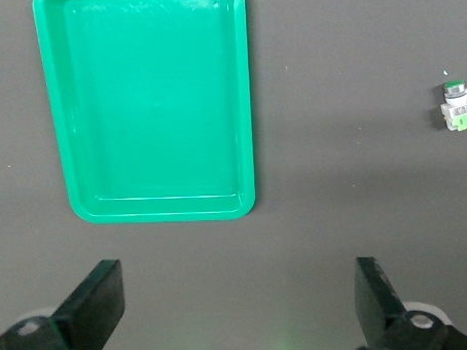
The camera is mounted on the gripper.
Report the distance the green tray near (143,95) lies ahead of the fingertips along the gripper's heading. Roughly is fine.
39 cm
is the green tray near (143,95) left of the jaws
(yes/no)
yes
